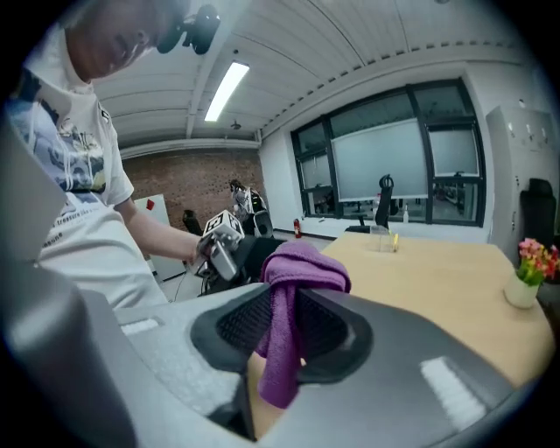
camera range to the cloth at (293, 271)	0.1 metres
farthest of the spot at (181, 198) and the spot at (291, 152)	the spot at (291, 152)
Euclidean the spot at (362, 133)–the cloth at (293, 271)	2.6 metres
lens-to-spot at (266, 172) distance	3.3 metres
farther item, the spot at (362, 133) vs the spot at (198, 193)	the spot at (198, 193)
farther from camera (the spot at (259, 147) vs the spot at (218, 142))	the spot at (259, 147)
